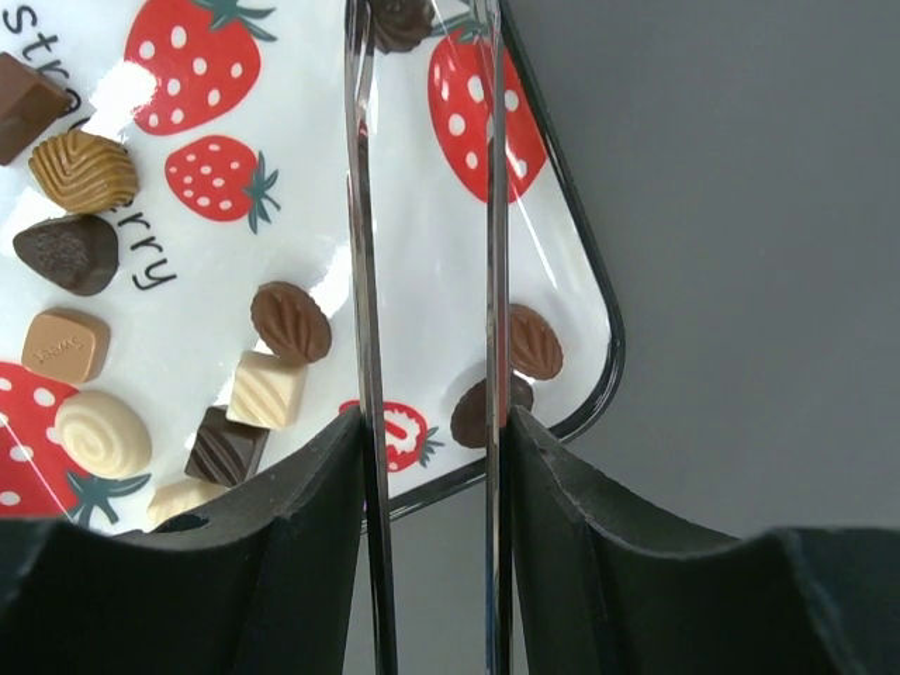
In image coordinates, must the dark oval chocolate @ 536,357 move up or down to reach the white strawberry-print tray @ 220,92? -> Up
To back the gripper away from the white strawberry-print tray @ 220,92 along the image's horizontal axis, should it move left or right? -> Right
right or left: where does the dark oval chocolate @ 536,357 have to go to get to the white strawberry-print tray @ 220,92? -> Left
